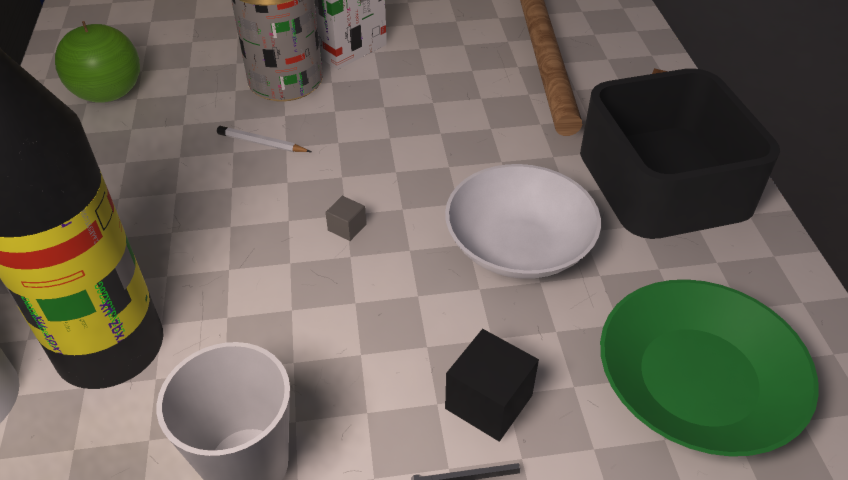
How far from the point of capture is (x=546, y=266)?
0.60 m

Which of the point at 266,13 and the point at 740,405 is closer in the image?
the point at 740,405

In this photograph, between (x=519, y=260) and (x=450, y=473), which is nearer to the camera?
(x=450, y=473)

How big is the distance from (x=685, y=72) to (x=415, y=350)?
347 mm

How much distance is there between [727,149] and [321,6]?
0.40 metres

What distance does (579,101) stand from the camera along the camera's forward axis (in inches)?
29.83

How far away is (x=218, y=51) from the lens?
818 millimetres

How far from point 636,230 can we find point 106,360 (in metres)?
0.41

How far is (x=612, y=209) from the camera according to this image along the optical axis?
0.66 meters

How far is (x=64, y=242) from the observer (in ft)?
1.45

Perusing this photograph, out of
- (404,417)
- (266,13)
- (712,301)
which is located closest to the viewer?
(404,417)

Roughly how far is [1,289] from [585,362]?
1.442 feet

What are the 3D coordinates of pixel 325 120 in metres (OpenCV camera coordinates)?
(-0.093, -0.112, 0.738)

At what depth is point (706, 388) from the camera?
0.53 m

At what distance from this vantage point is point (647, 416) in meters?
0.50

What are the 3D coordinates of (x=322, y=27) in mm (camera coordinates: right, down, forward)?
(-100, -210, 774)

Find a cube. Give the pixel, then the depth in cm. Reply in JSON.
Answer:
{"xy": [490, 384], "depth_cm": 48.7}

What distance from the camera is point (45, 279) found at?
1.484 feet

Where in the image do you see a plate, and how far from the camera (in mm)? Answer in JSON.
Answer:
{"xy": [709, 367], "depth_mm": 542}
